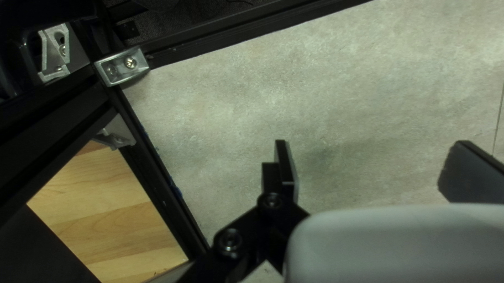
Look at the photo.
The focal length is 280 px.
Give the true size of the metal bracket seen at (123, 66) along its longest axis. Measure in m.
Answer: 0.034 meters
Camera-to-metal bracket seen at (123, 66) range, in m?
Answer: 0.214 meters
